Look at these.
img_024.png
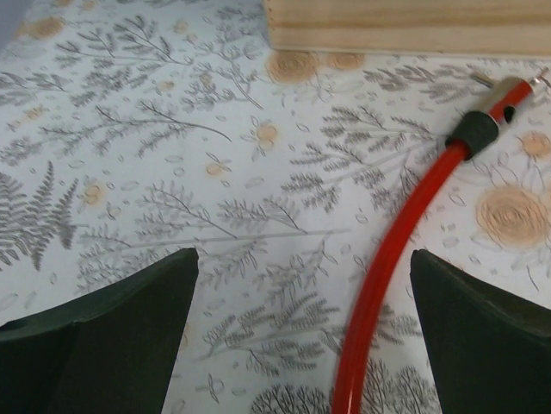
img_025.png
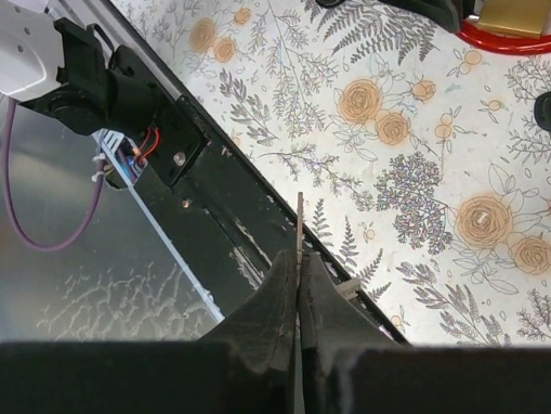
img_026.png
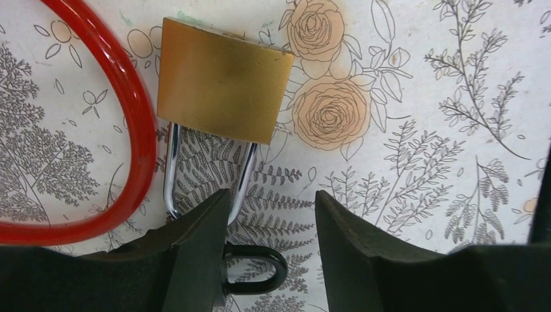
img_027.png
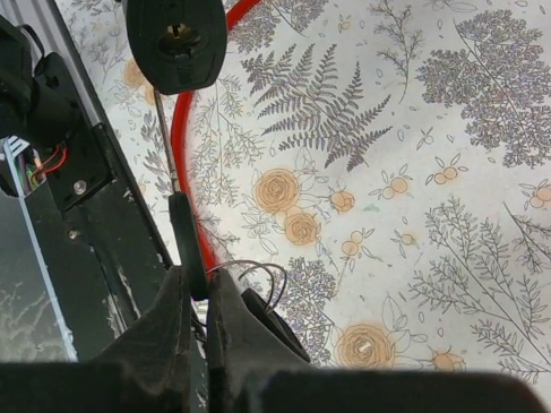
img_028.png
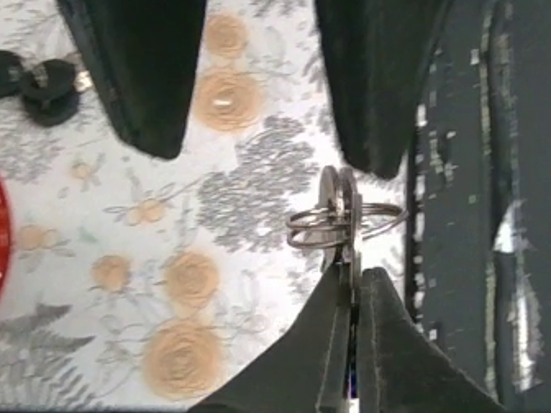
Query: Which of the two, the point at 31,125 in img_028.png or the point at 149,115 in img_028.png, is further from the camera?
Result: the point at 31,125 in img_028.png
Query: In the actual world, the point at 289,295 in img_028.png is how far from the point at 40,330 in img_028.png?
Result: 4.8 inches
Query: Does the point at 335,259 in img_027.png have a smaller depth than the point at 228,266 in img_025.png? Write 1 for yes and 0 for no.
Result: 1
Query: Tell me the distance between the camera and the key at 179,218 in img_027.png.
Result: 5.3 inches
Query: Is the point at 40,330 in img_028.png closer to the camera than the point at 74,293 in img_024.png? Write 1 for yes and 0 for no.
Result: 0
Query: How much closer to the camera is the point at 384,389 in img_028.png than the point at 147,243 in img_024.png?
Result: 5.3 inches
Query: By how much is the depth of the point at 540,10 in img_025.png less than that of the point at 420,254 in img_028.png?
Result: 3.4 inches
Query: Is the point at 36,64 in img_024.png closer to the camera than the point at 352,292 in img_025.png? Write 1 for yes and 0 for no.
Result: 1
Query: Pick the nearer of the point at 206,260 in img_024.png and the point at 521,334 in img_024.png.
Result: the point at 521,334 in img_024.png
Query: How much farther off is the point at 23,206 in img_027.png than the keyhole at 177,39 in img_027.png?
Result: 14.3 inches
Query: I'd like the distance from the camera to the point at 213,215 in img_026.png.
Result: 4.4 inches
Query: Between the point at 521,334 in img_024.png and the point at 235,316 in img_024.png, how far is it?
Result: 5.6 inches
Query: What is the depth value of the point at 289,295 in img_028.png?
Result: 14.9 inches
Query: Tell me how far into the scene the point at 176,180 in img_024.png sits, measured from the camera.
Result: 9.4 inches
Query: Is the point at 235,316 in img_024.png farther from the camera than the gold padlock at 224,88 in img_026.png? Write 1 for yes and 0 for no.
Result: 1
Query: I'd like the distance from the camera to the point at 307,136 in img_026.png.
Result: 5.9 inches
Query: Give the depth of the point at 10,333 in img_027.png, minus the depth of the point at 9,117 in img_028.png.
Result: 3.0 inches
